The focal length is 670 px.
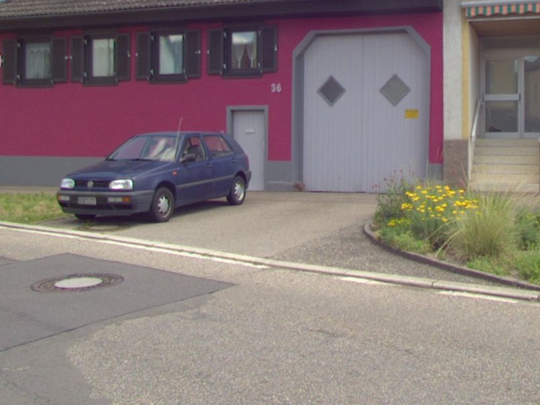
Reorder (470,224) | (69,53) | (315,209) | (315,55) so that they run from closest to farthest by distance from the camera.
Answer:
1. (470,224)
2. (315,209)
3. (315,55)
4. (69,53)

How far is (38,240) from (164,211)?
1.94m

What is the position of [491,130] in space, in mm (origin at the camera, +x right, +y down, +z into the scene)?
(5460, -1704, 16062)

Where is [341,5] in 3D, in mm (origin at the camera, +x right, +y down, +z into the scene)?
(1585, -4233, 14444)

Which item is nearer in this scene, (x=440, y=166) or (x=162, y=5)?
(x=440, y=166)

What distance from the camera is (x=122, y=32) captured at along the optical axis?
57.4 ft

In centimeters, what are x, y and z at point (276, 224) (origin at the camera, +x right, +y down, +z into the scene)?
(11, 32, 1040)

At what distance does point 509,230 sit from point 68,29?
1409 cm

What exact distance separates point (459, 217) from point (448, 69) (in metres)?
7.22

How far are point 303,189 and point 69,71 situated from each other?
7.34m

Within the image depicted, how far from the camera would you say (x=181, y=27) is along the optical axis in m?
16.8

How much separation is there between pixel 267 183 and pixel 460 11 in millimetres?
5888

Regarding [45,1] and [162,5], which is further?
[45,1]

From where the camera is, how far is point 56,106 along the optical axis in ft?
60.8

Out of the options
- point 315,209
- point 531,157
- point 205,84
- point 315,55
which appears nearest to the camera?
point 315,209

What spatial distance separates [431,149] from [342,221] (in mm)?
4780

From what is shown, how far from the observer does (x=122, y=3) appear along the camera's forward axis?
16991mm

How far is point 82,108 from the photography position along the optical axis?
1824 cm

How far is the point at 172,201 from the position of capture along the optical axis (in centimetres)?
1113

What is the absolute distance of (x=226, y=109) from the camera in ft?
54.1

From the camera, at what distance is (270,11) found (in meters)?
15.2

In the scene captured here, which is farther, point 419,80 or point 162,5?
point 162,5

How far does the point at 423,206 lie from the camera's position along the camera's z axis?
8.16m
